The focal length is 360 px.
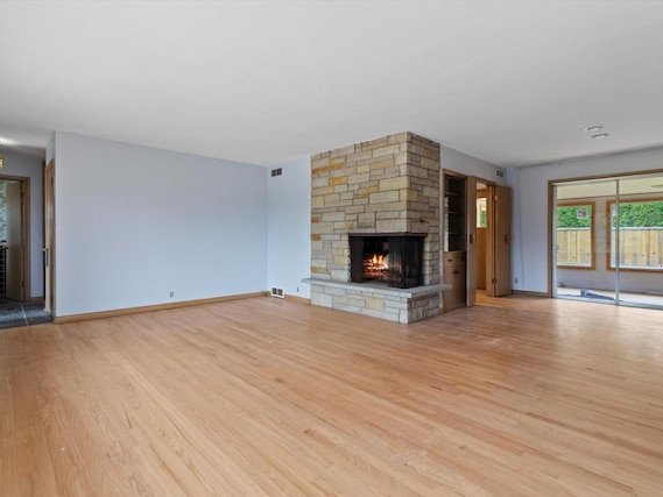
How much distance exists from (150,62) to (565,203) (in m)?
7.26

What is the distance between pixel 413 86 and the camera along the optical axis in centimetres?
340

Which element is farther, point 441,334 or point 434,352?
point 441,334

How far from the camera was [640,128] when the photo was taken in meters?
4.64

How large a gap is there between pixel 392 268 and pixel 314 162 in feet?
7.99

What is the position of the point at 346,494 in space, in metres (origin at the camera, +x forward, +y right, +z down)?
(1.61, 0.07, 1.10)

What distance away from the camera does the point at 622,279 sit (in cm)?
631

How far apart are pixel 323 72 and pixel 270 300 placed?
4.40 meters

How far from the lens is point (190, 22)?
7.92 feet

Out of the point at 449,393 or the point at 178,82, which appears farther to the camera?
the point at 178,82

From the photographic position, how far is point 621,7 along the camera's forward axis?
2.24 metres

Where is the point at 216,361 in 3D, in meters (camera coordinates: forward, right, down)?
(3.35, -1.08, 1.06)

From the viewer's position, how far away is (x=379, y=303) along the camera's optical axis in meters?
5.12

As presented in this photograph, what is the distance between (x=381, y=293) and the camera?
16.4ft

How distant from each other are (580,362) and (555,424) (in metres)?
1.43

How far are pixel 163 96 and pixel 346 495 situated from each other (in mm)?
3808

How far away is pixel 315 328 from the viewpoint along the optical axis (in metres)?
4.54

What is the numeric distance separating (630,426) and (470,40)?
278 centimetres

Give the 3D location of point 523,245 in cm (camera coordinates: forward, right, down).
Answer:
(730, 394, -7)

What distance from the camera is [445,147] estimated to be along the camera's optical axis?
559cm

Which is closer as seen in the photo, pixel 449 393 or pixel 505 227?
pixel 449 393

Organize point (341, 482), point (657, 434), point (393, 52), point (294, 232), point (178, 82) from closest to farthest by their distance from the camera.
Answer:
point (341, 482), point (657, 434), point (393, 52), point (178, 82), point (294, 232)

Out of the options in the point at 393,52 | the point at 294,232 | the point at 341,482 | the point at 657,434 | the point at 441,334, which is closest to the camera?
the point at 341,482
